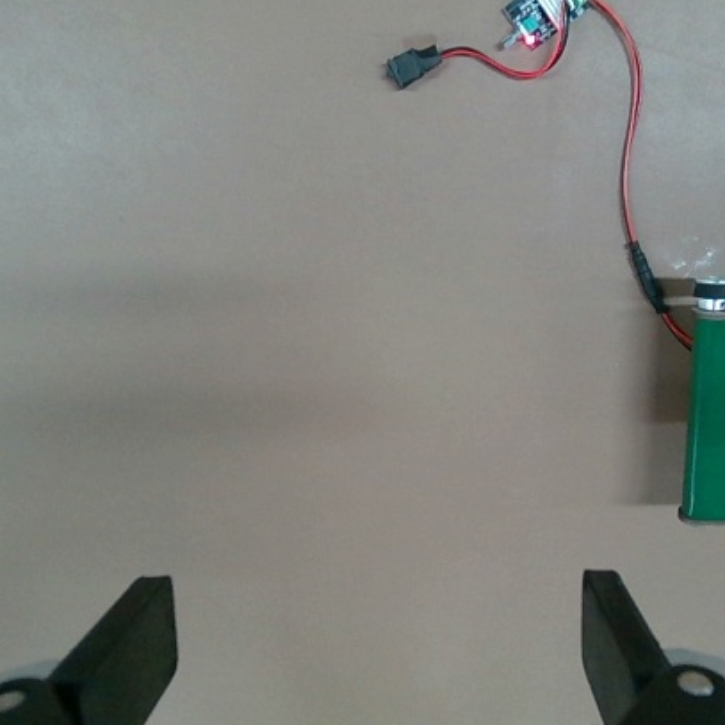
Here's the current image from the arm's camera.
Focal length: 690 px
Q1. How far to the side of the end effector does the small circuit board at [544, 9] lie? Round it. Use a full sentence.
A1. The sideways correction needed to align the end effector with the small circuit board at [544, 9] is 9 cm right.

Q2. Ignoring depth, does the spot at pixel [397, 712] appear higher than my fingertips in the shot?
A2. No.

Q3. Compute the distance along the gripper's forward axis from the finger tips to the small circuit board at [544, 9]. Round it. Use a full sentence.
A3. Measured along the approach axis, the fingertips are short of the small circuit board at [544, 9] by 34 cm.

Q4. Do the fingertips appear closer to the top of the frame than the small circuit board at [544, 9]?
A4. No.

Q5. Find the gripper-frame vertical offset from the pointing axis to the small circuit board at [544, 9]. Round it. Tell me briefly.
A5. The gripper should go 26 cm up.

